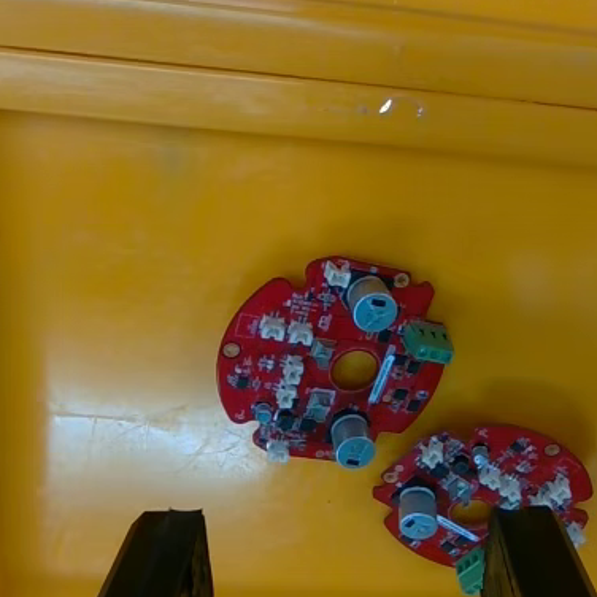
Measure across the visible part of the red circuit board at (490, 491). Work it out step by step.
Physical size ≈ 8.5 cm
Endpoints: (391, 509), (586, 474)
Size in the image = √((586 - 391)² + (509 - 474)²) = 198 px
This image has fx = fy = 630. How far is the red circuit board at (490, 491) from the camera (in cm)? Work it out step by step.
Distance from the camera = focal length · physical size / size in the image = 630 · 8.5 / 198 = 27.0 cm
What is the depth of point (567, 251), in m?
0.243
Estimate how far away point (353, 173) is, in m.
0.228
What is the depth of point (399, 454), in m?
0.271
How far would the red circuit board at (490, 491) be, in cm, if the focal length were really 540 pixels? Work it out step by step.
Distance from the camera = focal length · physical size / size in the image = 540 · 8.5 / 198 = 23.2 cm
